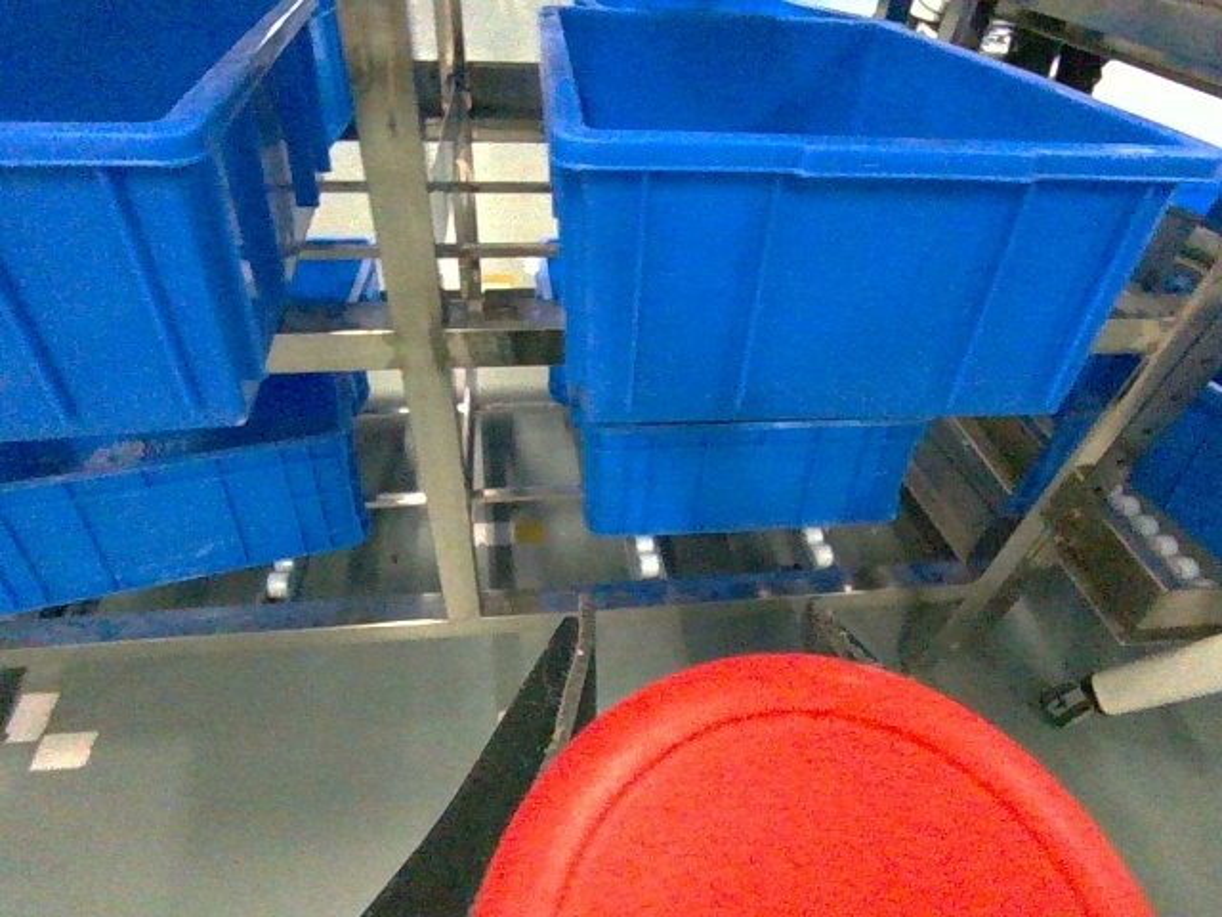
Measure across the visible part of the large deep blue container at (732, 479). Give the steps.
Physical size ≈ 39.5 cm
Edges: (585, 480), (902, 478)
Size in the image = √((902 − 585)² + (480 − 478)²) = 317 px
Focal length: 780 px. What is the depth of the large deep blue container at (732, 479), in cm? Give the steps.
Distance from the camera = focal length × physical size ÷ size in the image = 780 × 39.5 ÷ 317 = 97.2 cm
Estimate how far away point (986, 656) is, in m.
1.189
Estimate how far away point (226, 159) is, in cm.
41.5
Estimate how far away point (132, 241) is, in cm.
36.4
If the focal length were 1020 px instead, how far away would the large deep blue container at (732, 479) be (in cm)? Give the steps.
Distance from the camera = focal length × physical size ÷ size in the image = 1020 × 39.5 ÷ 317 = 127.1 cm
